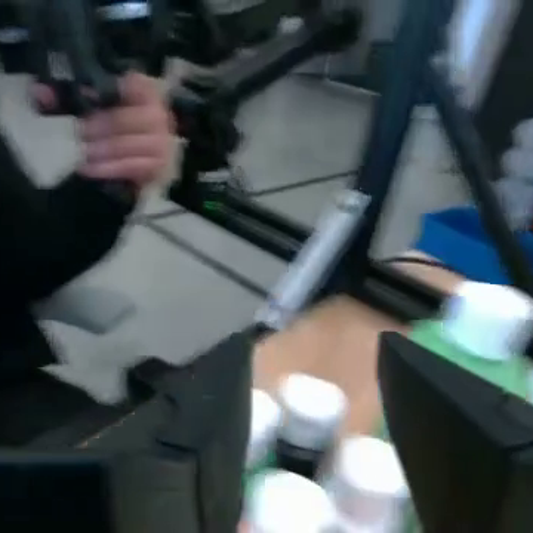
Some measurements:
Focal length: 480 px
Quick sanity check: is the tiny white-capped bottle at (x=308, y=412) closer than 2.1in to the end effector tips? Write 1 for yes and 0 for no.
0
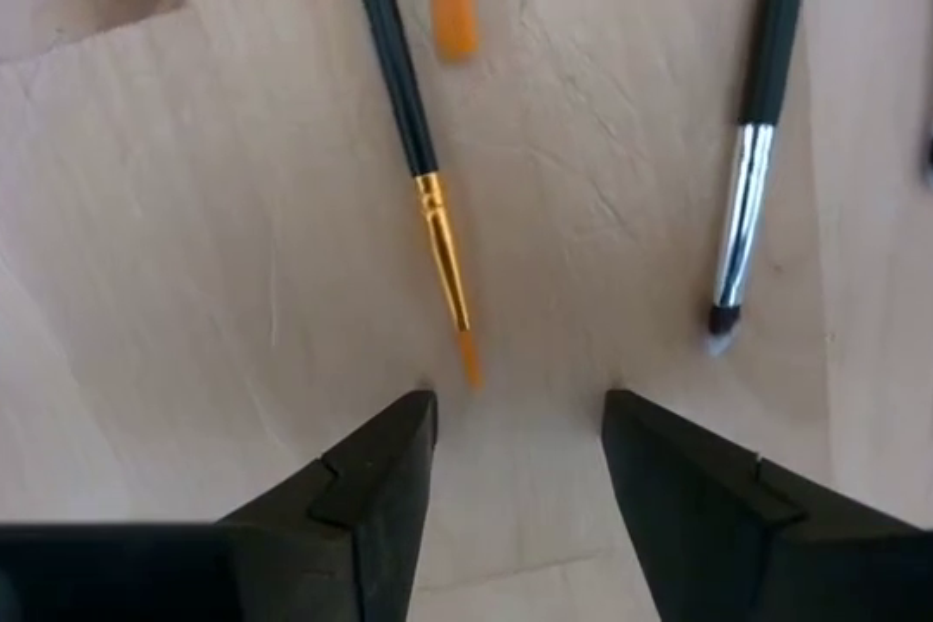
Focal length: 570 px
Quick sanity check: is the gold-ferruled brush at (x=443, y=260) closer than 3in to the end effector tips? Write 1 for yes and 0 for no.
1
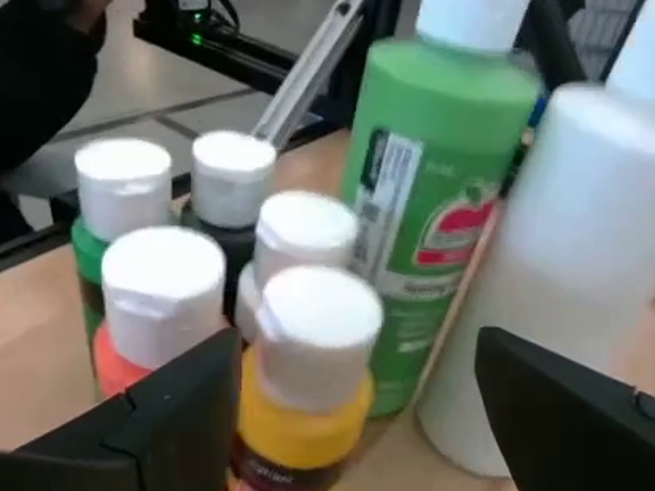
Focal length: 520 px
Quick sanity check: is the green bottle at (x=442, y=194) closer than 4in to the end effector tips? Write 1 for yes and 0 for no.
1
